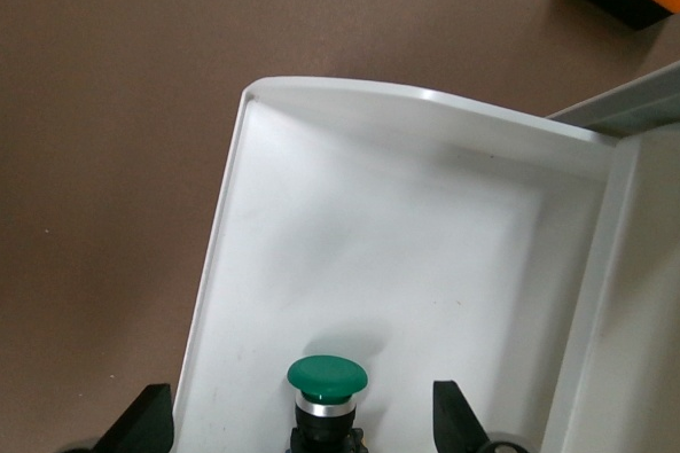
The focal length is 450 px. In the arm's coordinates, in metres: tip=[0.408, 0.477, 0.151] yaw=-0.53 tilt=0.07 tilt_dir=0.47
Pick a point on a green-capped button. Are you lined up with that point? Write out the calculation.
Green-capped button: pixel (327, 379)
Going straight down, the gripper lands at: (304, 337)
Gap right in the picture ≈ 0.011 m
Gap up in the picture ≈ -0.011 m
Picture right, in the arm's axes = (cos(yaw), sin(yaw)) = (cos(-0.53), sin(-0.53)) = (0.863, -0.506)
Picture up, in the arm's axes = (-sin(yaw), cos(yaw)) = (0.506, 0.863)
Move = gap right * picture right + gap up * picture up = 0.011 * (0.863, -0.506) + (-0.011) * (0.506, 0.863) = (0.004, -0.015) m
New position = tip + move = (0.408, 0.477) + (0.004, -0.015) = (0.412, 0.462) m
Distance to move = sqrt(0.004^2 + (-0.015)^2) = 0.016 m
Lined up (within 0.02 m)? 0.016 < 0.02, so yes
